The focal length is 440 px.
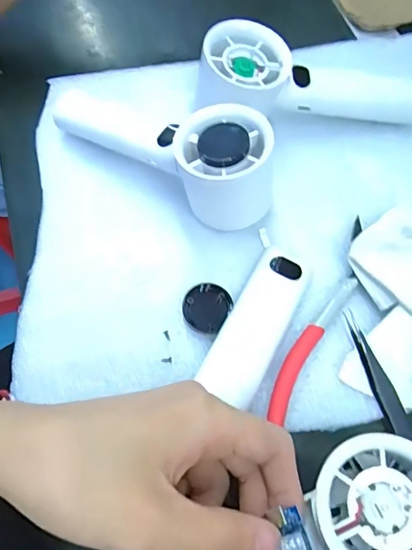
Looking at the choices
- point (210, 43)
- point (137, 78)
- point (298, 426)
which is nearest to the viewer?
point (298, 426)

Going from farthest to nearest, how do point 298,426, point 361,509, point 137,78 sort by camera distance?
1. point 137,78
2. point 298,426
3. point 361,509

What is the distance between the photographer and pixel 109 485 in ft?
0.567

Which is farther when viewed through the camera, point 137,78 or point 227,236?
point 137,78

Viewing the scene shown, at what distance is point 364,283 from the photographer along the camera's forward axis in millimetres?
265

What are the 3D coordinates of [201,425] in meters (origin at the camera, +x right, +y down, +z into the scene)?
(-0.002, 0.061, 0.184)

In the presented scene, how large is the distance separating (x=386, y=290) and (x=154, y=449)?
160 mm

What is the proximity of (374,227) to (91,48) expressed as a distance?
0.266 metres

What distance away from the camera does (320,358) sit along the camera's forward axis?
26.2cm

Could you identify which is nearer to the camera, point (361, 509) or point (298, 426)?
point (361, 509)

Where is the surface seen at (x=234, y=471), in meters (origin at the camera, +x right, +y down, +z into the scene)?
(0.014, 0.091, 0.214)

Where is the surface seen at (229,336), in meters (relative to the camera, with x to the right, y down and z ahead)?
(0.013, 0.035, 0.255)

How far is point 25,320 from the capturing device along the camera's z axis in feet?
0.881

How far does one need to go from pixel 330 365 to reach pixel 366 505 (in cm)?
7.8

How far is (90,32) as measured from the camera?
365mm

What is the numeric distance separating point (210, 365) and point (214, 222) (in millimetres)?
92

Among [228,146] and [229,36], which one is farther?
[229,36]

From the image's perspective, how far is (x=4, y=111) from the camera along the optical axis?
0.367m

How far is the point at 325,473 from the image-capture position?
202 mm

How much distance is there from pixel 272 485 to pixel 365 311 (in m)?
0.118

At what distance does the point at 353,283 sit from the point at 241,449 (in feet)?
0.417

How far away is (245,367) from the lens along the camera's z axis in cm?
24.9

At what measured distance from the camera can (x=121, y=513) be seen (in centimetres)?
17.0
